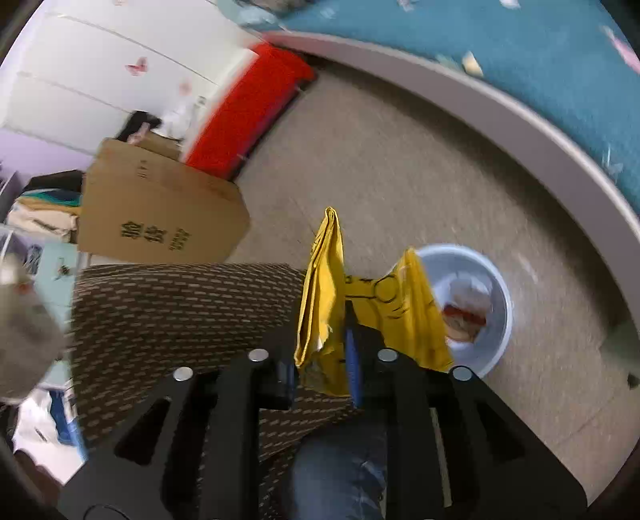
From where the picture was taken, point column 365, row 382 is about 2.6 in away.
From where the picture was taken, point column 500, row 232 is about 20.2 in away.
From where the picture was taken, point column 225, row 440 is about 1.7 in away.
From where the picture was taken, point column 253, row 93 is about 39.8 in away.
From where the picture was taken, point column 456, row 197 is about 23.9 in away.
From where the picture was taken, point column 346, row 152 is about 35.2 in away.
